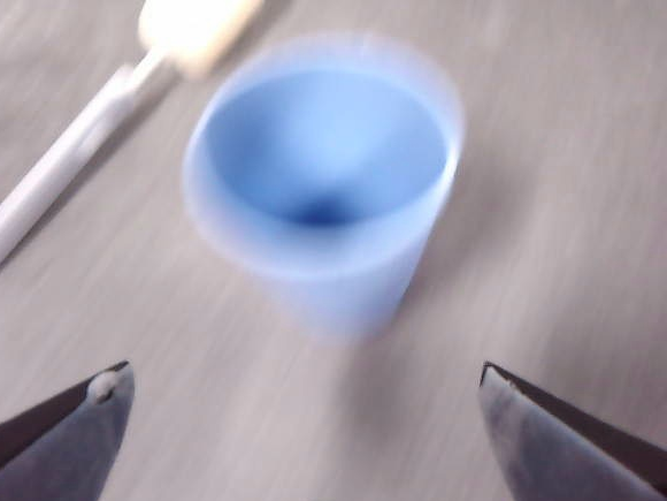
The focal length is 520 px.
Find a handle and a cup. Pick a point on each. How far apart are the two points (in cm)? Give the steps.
Handle: pixel (37, 190), depth ≈ 29.1 cm
Cup: pixel (323, 152), depth ≈ 21.1 cm
Difference in the image plane ≈ 15.7 cm
Depth difference = 29.1 − 21.1 = 8.0 cm
Straight-line distance = √(difference in the image plane² + depth difference²) = √(15.7² + 8.0²) = 17.6 cm
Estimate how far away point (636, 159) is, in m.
0.261
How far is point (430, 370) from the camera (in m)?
0.231
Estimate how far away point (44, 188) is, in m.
0.293
